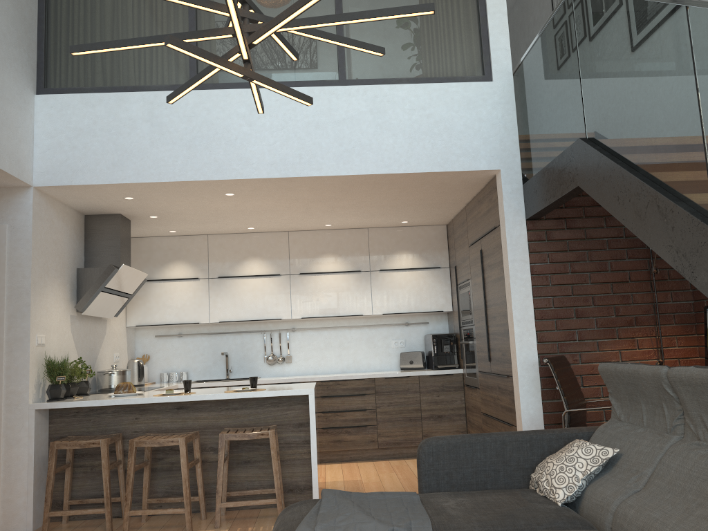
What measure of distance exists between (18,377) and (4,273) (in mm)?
746

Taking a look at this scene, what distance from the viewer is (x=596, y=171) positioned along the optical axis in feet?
11.1

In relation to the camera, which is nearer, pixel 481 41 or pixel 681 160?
pixel 681 160

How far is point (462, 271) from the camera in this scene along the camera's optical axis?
19.8 feet

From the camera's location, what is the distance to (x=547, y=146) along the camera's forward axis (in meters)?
4.21

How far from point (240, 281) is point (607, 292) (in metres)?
3.65

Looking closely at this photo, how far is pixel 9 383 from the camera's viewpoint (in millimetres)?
4265

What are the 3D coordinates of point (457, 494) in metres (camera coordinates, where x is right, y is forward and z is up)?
(0.49, 2.91, -1.08)

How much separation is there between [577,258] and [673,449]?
232 centimetres

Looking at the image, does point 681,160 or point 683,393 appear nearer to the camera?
point 683,393

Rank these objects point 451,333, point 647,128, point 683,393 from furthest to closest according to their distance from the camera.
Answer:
point 451,333
point 647,128
point 683,393

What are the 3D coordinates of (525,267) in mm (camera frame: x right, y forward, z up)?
(1267, 4541, -13)

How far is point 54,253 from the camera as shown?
4.77 metres

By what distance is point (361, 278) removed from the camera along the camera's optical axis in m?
6.57

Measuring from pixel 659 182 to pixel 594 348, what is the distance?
194 centimetres

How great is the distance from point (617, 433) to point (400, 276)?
384 centimetres

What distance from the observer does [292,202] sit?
5351 millimetres

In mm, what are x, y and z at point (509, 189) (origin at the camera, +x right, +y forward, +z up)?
(1174, 4616, 570)

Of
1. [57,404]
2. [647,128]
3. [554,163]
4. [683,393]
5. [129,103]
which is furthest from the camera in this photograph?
[129,103]

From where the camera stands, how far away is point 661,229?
2.77 metres

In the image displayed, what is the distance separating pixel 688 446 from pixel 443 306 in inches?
167

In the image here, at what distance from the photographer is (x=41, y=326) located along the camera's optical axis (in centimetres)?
449

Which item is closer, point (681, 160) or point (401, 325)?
point (681, 160)
